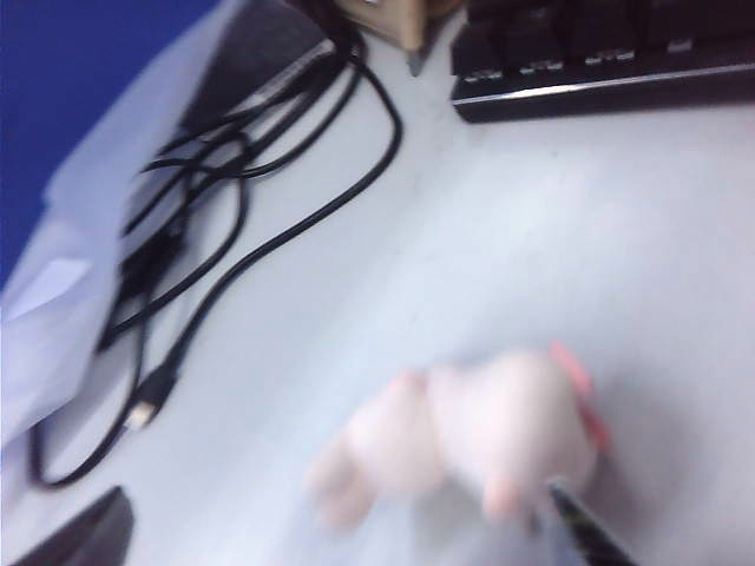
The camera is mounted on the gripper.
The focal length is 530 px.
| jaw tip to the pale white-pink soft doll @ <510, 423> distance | 4.2 cm |
